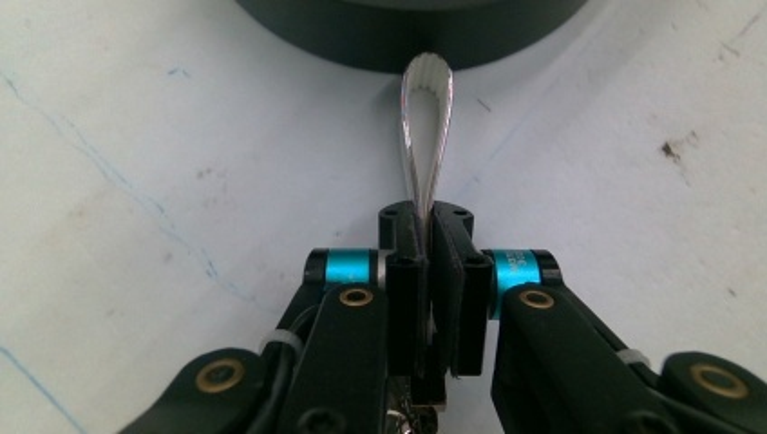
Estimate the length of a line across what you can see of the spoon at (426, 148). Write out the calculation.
Actual size ≈ 1.2 cm
Endpoints: (401, 146), (444, 150)
Size in pixels = √((444 - 401)² + (150 - 146)²) = 43 px
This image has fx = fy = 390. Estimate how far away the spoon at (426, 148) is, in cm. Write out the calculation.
Distance = focal length × actual size / size in pixels = 390 × 1.2 / 43 = 10.9 cm
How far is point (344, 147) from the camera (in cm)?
11.9
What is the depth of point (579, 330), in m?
0.062
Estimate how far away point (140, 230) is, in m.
0.114
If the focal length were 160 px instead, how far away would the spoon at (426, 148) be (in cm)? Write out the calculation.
Distance = focal length × actual size / size in pixels = 160 × 1.2 / 43 = 4.5 cm
